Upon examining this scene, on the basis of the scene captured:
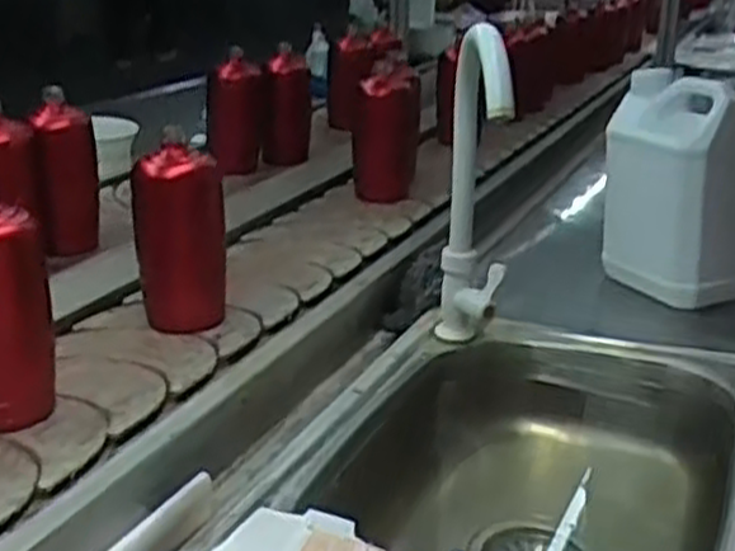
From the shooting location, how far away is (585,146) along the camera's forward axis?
6.373 ft

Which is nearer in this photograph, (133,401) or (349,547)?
(349,547)

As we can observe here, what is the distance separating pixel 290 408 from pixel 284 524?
0.881ft

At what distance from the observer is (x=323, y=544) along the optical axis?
0.599 m

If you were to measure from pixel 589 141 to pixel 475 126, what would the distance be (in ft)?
3.114

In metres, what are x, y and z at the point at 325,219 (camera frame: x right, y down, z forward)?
(-0.055, -0.074, 1.267)

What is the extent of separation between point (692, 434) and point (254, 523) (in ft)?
1.421

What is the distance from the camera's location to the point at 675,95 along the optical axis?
1034mm

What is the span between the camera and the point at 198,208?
0.896 metres

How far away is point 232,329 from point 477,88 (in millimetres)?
331

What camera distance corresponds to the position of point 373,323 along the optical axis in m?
1.032

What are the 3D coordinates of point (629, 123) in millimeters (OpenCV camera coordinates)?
(266, -154, 984)

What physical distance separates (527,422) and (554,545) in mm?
149

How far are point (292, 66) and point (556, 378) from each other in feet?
2.670

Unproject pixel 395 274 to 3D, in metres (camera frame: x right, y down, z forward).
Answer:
(0.031, -0.001, 1.058)

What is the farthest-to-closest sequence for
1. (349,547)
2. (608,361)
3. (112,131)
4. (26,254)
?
(112,131) > (608,361) > (26,254) > (349,547)

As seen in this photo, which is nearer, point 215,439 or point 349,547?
point 349,547

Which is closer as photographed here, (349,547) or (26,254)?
(349,547)

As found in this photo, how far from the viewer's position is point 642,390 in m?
0.920

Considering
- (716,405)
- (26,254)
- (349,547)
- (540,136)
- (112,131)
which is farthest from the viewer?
(540,136)

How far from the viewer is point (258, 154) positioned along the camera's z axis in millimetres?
1629

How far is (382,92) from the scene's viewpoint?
1384mm

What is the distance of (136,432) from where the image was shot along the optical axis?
0.740 meters
